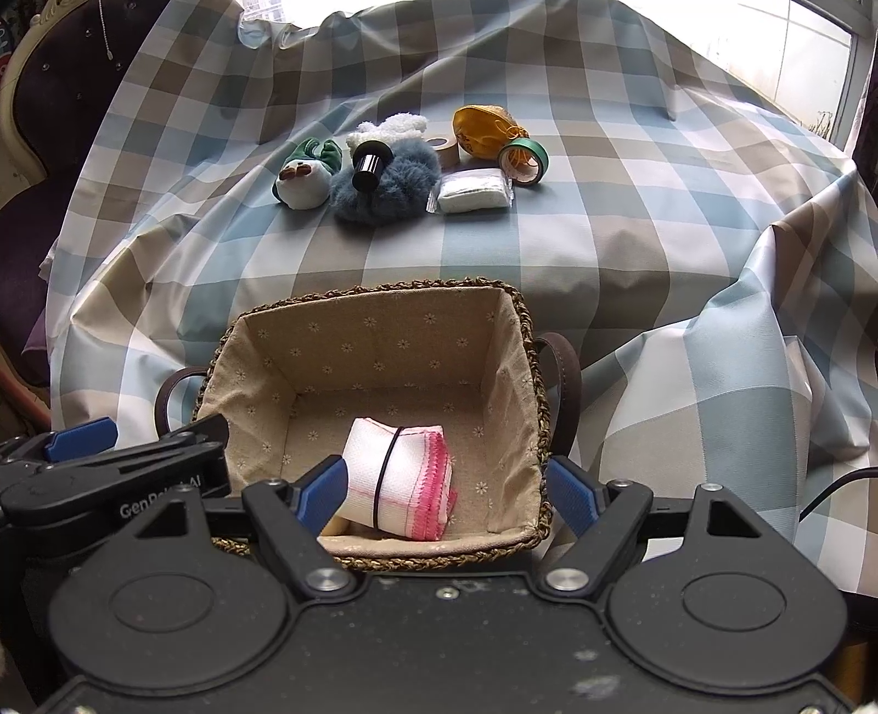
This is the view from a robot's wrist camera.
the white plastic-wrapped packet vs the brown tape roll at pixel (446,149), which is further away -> brown tape roll
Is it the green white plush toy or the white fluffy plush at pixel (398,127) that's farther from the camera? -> white fluffy plush
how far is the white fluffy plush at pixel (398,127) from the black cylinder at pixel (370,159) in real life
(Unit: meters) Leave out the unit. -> 0.118
